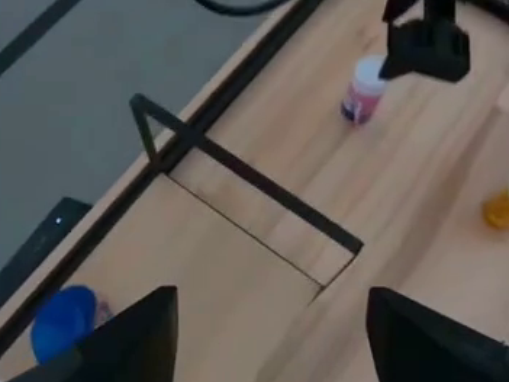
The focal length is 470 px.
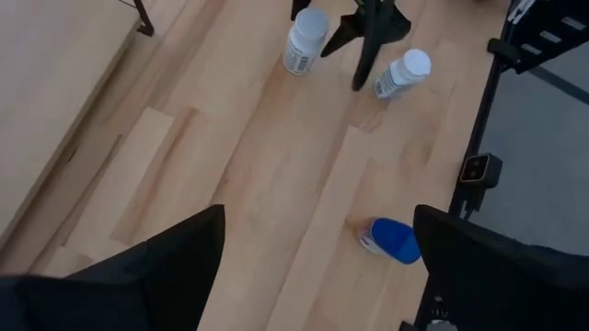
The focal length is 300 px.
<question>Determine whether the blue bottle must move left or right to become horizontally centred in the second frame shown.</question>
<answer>Left</answer>
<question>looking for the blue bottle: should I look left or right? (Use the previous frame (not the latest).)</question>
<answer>Left</answer>
